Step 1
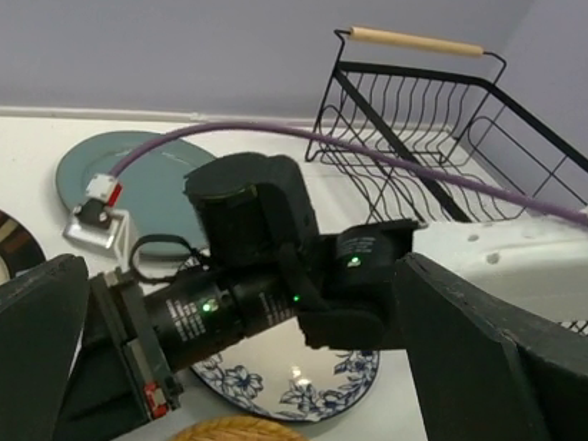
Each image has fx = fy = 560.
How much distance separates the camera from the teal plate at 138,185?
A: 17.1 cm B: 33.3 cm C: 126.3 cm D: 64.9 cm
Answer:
D
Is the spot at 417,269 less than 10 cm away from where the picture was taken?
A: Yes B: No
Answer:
B
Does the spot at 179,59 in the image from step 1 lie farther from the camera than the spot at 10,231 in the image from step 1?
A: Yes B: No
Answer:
A
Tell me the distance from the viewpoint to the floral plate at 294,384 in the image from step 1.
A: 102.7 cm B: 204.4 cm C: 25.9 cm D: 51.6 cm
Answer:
D
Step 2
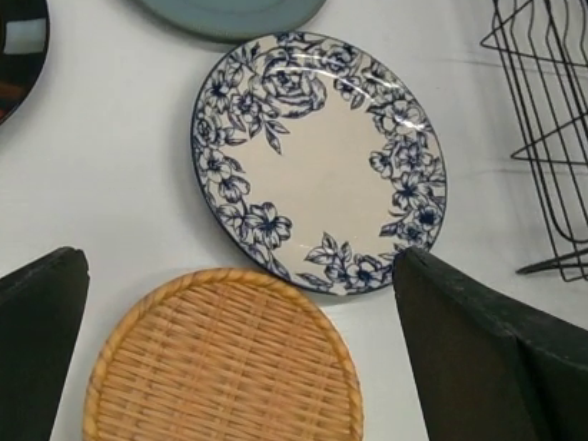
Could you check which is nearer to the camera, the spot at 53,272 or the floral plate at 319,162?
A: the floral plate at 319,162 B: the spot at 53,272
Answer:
B
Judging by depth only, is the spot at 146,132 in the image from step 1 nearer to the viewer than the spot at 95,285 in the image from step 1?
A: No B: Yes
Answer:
A
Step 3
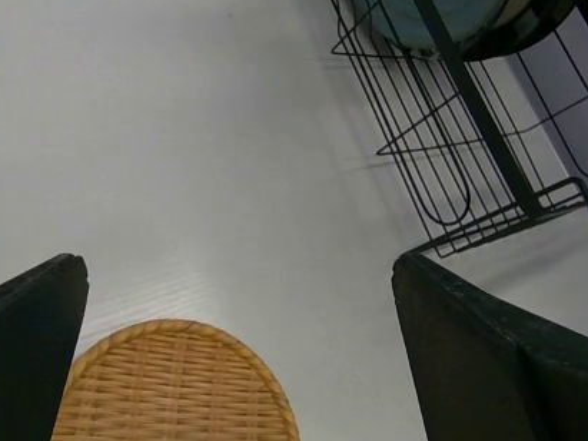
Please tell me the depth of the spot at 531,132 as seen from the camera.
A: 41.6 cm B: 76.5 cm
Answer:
B
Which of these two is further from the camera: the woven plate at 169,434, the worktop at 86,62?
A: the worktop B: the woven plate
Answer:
A
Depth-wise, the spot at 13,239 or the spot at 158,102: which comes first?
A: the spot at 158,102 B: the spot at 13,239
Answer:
B
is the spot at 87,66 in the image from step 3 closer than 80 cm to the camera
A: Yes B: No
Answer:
A
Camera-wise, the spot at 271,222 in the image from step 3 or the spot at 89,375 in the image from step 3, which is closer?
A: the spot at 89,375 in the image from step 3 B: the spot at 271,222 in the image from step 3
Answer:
A
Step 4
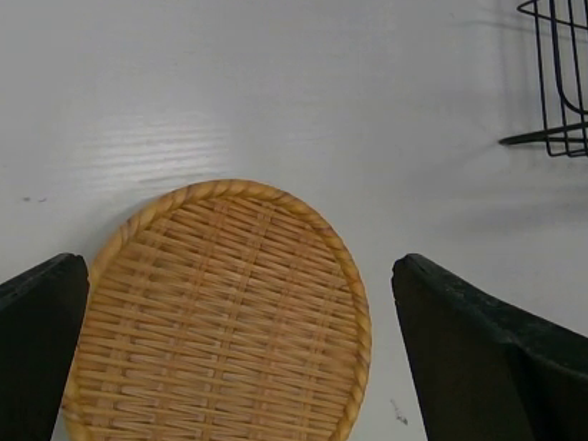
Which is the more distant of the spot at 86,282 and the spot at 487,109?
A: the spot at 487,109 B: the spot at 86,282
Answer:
A
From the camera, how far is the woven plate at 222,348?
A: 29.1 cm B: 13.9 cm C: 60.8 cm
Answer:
A
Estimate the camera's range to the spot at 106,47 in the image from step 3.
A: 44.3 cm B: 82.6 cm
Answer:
A
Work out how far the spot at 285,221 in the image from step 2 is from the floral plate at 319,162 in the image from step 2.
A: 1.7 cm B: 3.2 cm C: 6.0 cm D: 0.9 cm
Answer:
C
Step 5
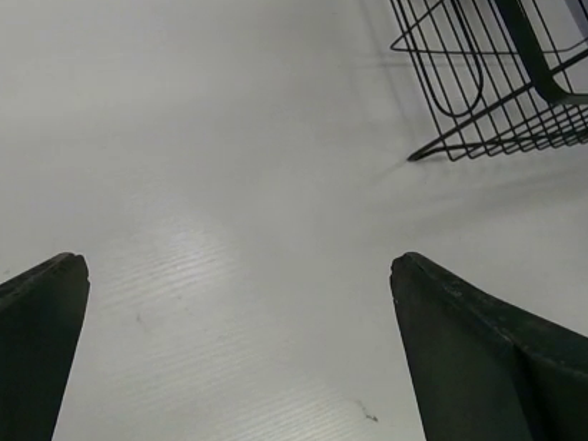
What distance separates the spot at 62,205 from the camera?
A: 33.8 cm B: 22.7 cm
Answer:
A
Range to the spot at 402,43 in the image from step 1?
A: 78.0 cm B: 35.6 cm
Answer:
A
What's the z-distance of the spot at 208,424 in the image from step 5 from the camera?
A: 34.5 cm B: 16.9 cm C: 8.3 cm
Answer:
A
